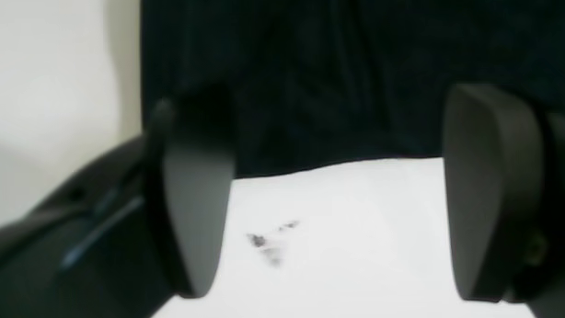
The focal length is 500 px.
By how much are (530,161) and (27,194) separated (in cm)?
15.8

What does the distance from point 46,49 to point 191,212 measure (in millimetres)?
114

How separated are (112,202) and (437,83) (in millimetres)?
129

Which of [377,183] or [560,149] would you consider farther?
[377,183]

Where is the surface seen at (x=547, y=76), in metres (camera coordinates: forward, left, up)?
(0.176, -0.100, 0.031)

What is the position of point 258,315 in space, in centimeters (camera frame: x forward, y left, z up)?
(16.8, 0.7, -5.2)

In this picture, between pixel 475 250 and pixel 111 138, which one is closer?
pixel 475 250

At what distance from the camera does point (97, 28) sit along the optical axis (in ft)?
0.59

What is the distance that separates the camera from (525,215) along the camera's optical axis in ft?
0.25

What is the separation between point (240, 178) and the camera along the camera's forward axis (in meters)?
0.17

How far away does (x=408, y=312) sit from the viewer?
166mm

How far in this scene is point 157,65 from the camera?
17.6 cm

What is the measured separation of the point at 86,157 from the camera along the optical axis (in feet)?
0.58

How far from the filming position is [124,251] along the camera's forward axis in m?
0.09

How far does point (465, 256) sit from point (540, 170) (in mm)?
24

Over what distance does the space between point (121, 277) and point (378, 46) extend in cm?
12.6

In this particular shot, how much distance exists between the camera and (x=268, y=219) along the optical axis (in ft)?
0.57

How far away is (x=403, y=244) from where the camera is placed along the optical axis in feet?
0.56

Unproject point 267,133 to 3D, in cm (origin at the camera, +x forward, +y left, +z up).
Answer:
(17.2, 0.4, 0.9)

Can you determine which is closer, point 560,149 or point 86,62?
point 560,149

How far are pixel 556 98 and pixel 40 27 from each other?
18.5 cm
